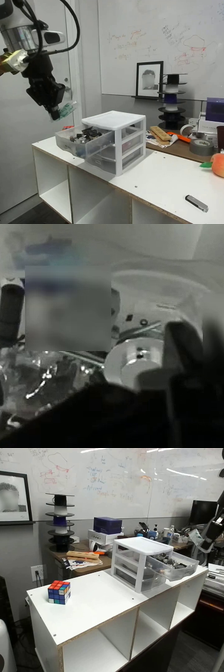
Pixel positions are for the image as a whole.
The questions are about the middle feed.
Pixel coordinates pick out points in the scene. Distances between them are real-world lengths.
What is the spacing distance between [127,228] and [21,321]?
1.573 feet

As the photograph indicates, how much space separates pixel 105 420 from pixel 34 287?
18.1 centimetres

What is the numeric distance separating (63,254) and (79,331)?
0.049 metres

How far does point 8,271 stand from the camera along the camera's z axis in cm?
25.3

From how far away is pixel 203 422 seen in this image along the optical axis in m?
0.104

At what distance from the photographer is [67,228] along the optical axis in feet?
2.476

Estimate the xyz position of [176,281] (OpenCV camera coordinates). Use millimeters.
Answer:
(28, -24, 246)

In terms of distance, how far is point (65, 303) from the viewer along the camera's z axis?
0.934 feet

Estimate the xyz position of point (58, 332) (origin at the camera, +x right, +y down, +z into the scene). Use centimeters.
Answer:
(-2.9, -0.2, 29.5)

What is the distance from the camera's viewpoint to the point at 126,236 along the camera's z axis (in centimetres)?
76.1

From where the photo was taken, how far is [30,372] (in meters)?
0.314

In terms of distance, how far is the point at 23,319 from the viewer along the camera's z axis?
0.973 feet

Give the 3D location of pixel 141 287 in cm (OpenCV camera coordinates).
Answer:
(1.3, -2.1, 24.6)

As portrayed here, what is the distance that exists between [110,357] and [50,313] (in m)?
0.039

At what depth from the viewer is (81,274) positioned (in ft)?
0.816

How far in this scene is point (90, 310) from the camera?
0.285 m
